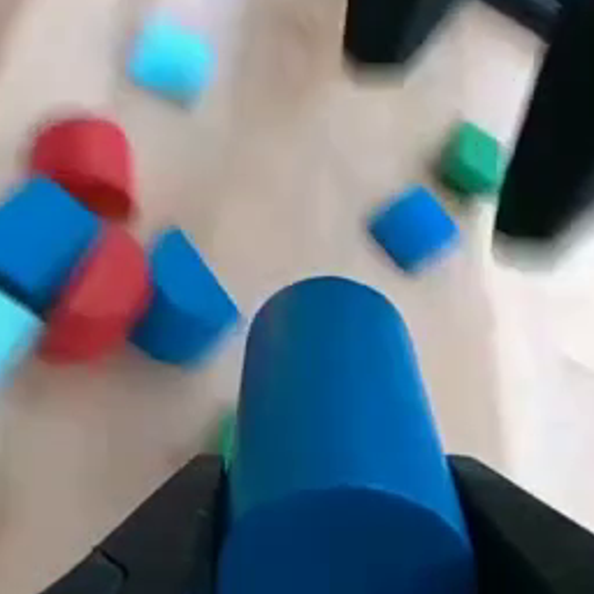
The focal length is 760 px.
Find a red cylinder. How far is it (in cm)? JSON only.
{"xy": [82, 151], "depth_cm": 25.9}
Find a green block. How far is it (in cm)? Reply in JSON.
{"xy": [469, 168], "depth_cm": 37.7}
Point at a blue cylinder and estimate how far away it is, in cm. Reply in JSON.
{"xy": [344, 555], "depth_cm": 8.3}
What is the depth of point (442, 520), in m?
0.081
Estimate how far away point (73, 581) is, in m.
0.069
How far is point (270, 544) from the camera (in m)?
0.083
